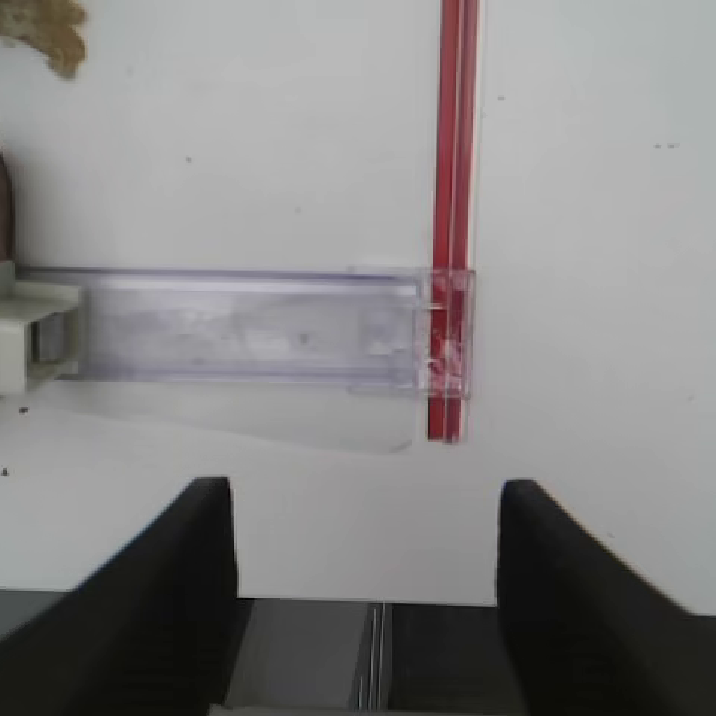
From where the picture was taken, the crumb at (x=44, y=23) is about 20.0 centimeters away.
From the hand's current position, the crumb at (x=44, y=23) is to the left.
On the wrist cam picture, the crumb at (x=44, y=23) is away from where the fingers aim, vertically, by 8.0 centimeters up.
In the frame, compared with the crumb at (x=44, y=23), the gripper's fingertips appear lower.
